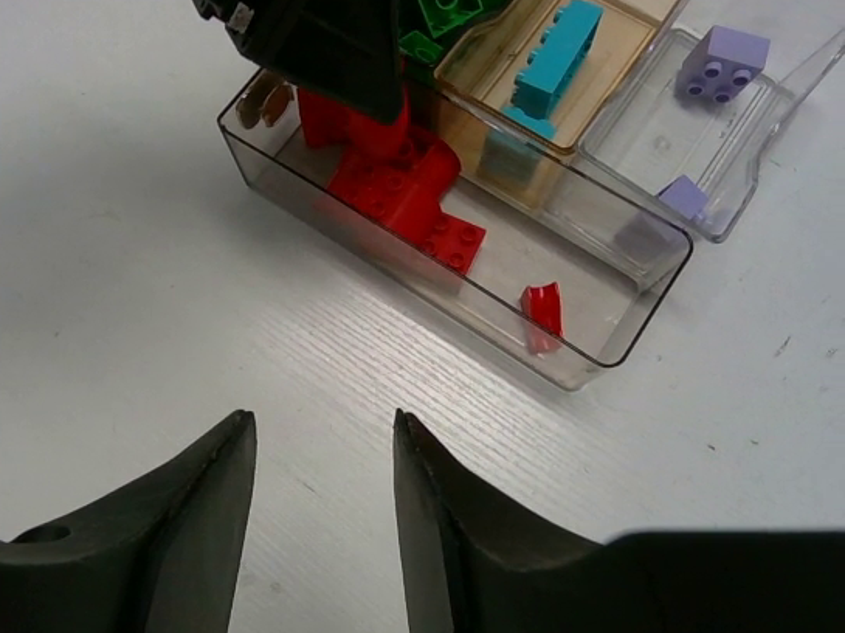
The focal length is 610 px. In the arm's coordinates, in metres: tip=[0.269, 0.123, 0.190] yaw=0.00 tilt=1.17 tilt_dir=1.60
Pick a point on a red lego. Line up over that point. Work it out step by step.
Red lego: pixel (540, 301)
Spot straight below the gripper: (357, 484)
Offset right in the image ≈ 0.096 m
Offset up in the image ≈ 0.093 m
Image right, in the arm's axes = (cos(yaw), sin(yaw)) = (cos(0.00), sin(0.00)) = (1.000, 0.000)
Image up, in the arm's axes = (-sin(yaw), cos(yaw)) = (0.000, 1.000)
Move = offset right × image right + offset up × image up = 0.096 × (1.000, 0.000) + 0.093 × (0.000, 1.000) = (0.096, 0.093) m
Target = tip + move = (0.269, 0.123) + (0.096, 0.093) = (0.365, 0.216) m
Distance to move = √(0.096² + 0.093²) = 0.134 m
Lined up to begin with (within 0.02 m)? 0.134 ≥ 0.02, so no
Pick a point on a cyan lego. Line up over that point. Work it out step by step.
Cyan lego: pixel (543, 81)
Spot straight below the gripper: (357, 484)
Offset right in the image ≈ 0.102 m
Offset up in the image ≈ 0.212 m
Image right, in the arm's axes = (cos(yaw), sin(yaw)) = (cos(0.00), sin(0.00)) = (1.000, 0.000)
Image up, in the arm's axes = (-sin(yaw), cos(yaw)) = (0.000, 1.000)
Move = offset right × image right + offset up × image up = 0.102 × (1.000, 0.000) + 0.212 × (0.000, 1.000) = (0.102, 0.212) m
Target = tip + move = (0.269, 0.123) + (0.102, 0.212) = (0.371, 0.335) m
Distance to move = √(0.102² + 0.212²) = 0.235 m
Lined up to begin with (within 0.02 m)? 0.235 ≥ 0.02, so no
